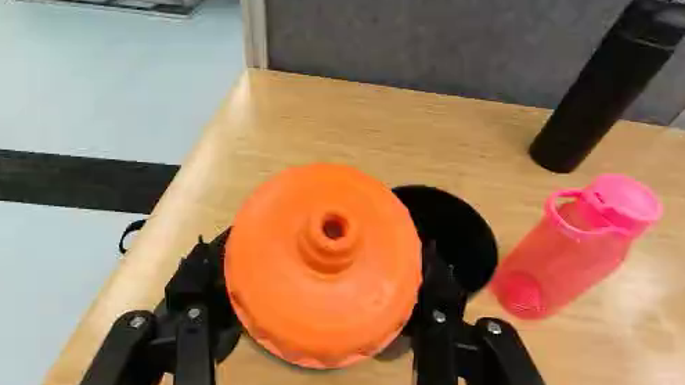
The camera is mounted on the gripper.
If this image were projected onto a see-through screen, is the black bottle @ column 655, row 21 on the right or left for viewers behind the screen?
left
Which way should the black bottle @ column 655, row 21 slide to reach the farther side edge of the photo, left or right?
left
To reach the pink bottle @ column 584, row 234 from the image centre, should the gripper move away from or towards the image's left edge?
away from
